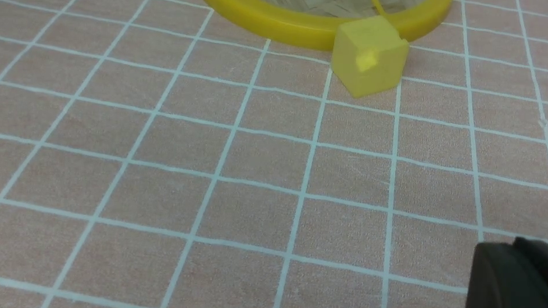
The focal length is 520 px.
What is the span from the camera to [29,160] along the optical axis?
29.7 cm

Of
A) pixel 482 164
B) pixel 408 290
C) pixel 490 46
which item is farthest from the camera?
pixel 490 46

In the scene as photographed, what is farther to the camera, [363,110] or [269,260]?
[363,110]

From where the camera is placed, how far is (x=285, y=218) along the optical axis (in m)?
0.29

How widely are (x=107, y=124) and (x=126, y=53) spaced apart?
2.95 inches

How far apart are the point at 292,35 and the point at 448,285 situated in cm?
21.7

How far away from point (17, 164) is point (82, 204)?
0.05 meters

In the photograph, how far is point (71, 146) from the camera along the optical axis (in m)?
0.31

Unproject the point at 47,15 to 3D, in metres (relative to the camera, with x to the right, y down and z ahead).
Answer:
(-0.163, -0.100, 0.394)

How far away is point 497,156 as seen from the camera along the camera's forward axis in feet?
1.13

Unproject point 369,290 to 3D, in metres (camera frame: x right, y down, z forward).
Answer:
(0.048, 0.069, 0.262)

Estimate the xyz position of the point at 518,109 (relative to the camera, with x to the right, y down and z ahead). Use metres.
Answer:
(0.182, -0.033, 0.380)

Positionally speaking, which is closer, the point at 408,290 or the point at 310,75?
the point at 408,290

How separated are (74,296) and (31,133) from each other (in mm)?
112

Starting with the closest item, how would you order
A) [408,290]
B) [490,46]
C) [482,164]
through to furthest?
[408,290] → [482,164] → [490,46]

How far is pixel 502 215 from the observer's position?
12.09 inches

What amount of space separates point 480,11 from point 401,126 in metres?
0.19

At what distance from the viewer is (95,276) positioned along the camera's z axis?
25.2 centimetres

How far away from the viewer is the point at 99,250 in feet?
0.86

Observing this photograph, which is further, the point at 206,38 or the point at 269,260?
the point at 206,38

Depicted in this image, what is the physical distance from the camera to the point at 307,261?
0.27 m

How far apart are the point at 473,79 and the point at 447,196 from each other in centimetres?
13.0

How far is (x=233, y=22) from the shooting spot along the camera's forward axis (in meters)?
0.42
